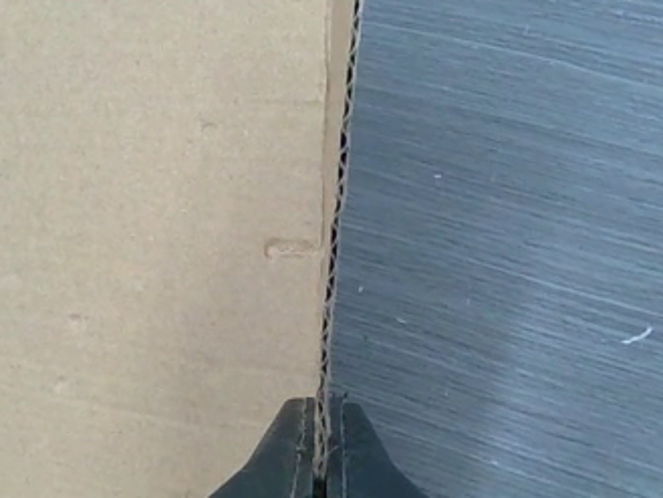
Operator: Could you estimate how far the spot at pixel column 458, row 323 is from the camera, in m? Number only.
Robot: 0.307
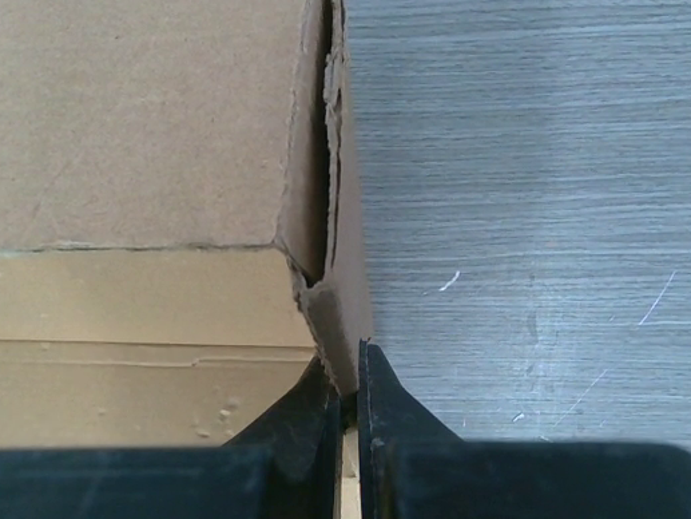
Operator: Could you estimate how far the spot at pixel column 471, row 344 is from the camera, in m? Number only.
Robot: 0.241
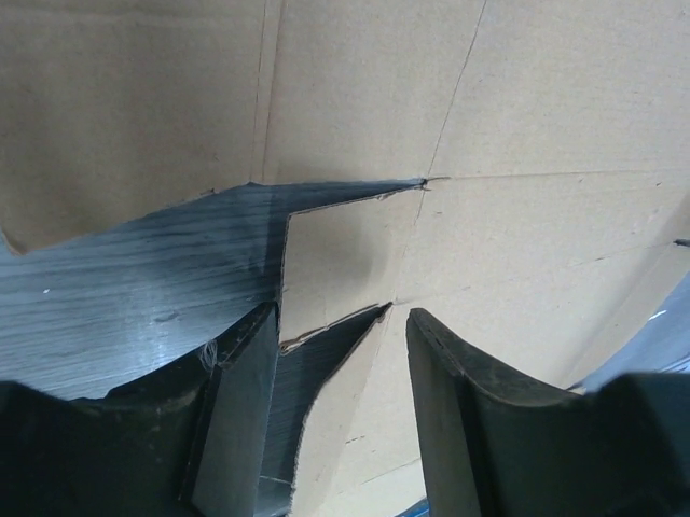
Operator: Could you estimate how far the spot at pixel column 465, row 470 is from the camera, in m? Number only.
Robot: 0.076
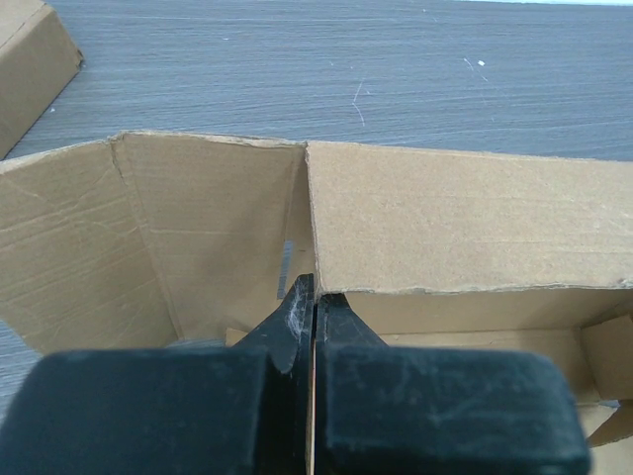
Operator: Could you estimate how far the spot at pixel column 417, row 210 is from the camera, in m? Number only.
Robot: 0.127
